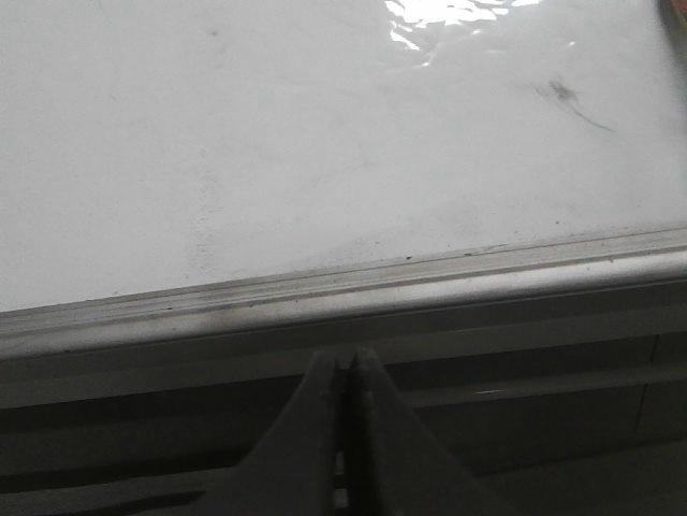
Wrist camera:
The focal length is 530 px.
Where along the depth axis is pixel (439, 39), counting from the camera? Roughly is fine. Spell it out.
Two hundred sixteen millimetres
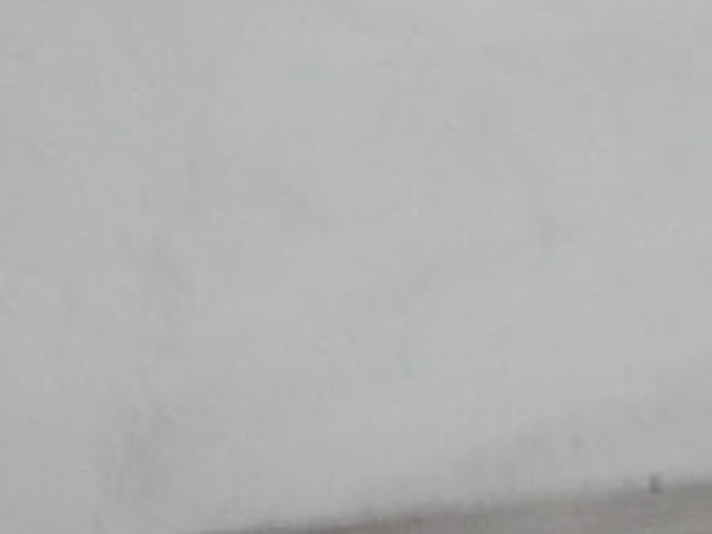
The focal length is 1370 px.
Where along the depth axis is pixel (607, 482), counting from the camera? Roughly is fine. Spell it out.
Two hundred fifteen millimetres
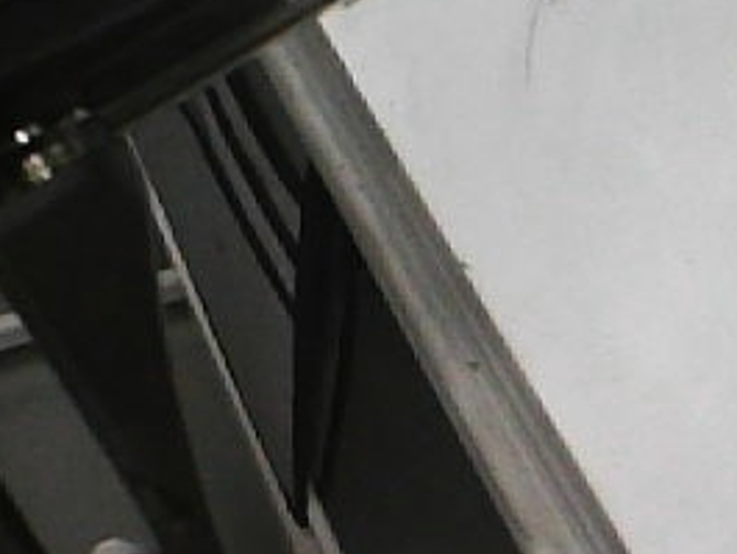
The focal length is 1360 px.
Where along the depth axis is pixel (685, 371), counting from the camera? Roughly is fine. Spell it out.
Two hundred seventy-six millimetres
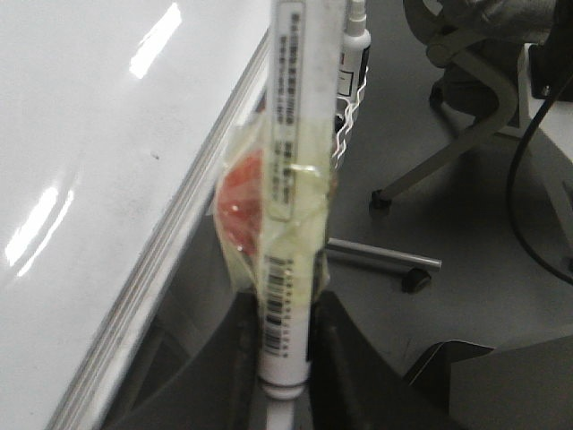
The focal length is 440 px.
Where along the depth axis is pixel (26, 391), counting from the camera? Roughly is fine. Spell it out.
One hundred seventy-nine millimetres
